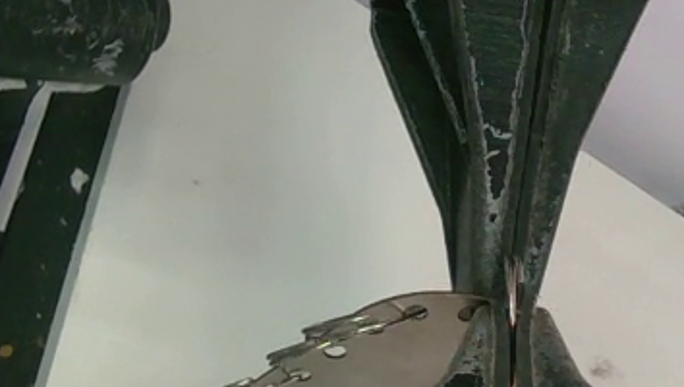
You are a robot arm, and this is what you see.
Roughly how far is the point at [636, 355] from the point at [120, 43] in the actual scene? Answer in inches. 21.3 in
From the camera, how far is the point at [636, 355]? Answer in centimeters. 71.8 cm
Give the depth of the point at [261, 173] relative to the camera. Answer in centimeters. 55.1 cm
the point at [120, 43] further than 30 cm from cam Yes
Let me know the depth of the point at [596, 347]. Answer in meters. 0.687 m
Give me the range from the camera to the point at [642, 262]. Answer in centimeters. 79.7 cm
